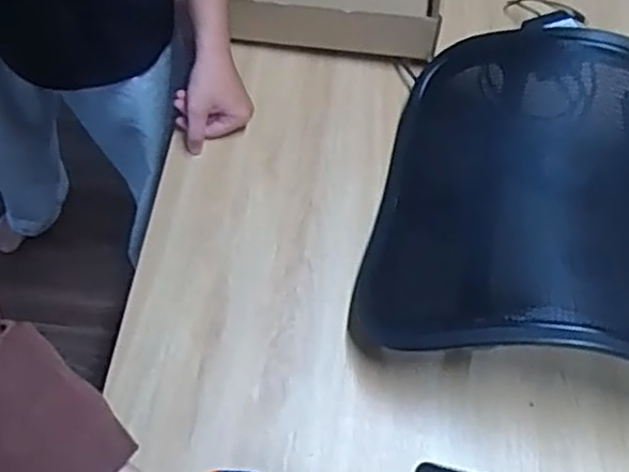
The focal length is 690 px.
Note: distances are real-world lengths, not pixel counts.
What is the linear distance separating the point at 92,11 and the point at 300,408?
55.7 centimetres

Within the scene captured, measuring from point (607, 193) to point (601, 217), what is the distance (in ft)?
0.120

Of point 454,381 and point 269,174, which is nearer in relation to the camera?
point 454,381

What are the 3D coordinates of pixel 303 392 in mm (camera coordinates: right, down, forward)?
(-12, 158, 705)

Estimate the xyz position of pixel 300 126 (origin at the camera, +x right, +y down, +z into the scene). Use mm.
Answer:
(-19, -138, 866)

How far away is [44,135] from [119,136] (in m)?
0.310

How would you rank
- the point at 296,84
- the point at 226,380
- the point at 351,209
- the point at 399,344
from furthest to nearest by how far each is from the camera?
the point at 296,84, the point at 351,209, the point at 226,380, the point at 399,344

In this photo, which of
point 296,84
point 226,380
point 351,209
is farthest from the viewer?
point 296,84

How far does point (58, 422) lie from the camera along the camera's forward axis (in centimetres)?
36.5

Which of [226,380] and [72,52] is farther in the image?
[72,52]

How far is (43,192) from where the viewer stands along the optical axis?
1.521 meters

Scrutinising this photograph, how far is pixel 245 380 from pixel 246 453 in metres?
0.072

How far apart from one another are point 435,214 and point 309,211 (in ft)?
0.483

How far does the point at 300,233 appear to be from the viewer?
0.796 metres

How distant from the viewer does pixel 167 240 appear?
802 mm

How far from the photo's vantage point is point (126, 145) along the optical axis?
3.896 ft

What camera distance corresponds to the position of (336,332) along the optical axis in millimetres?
736

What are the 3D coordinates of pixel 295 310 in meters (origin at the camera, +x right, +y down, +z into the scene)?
(-0.020, 0.080, 0.745)

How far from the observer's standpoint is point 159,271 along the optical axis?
782 mm

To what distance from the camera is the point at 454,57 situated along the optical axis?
874 millimetres

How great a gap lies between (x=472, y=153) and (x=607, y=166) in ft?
0.518

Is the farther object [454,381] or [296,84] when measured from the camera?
[296,84]

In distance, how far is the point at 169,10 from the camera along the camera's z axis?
923 millimetres
